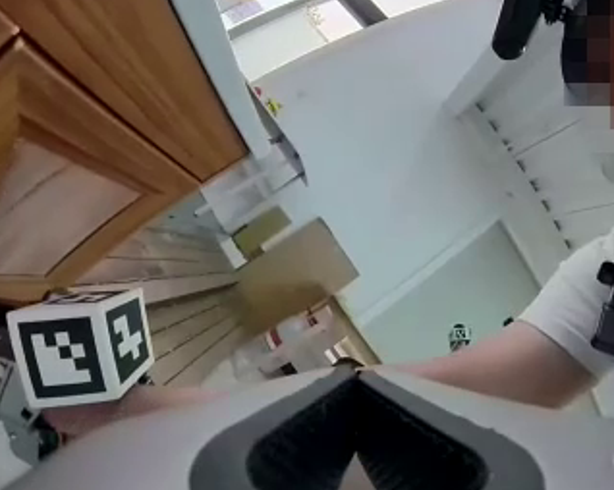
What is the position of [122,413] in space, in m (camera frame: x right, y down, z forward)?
(-0.139, 0.125, 0.188)

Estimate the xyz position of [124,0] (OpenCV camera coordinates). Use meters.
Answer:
(-0.108, -0.133, 0.122)

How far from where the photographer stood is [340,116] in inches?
104.16

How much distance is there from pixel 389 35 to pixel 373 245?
2.37 meters

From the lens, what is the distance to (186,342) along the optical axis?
125.7 centimetres

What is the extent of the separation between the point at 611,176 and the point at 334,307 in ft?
6.59

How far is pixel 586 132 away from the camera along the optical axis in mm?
1528

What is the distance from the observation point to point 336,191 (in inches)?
102.82

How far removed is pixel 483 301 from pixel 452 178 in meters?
1.33

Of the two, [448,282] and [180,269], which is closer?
[180,269]

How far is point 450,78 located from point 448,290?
232.1cm

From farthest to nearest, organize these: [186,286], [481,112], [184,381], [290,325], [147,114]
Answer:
[481,112]
[290,325]
[186,286]
[184,381]
[147,114]

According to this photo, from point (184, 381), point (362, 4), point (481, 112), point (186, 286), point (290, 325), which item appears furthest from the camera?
point (362, 4)

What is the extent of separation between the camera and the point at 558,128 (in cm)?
175.0

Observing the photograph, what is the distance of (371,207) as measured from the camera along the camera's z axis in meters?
2.61

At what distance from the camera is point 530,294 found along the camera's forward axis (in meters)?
2.67

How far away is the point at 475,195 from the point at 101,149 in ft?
10.10

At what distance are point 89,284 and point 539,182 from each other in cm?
338.3

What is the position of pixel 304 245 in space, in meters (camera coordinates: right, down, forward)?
(-0.028, 0.009, 2.553)

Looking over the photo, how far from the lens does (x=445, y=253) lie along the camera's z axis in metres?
2.59

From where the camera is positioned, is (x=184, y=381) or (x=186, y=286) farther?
(x=186, y=286)

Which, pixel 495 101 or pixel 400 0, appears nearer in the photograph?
pixel 495 101

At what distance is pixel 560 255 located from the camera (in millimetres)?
2389
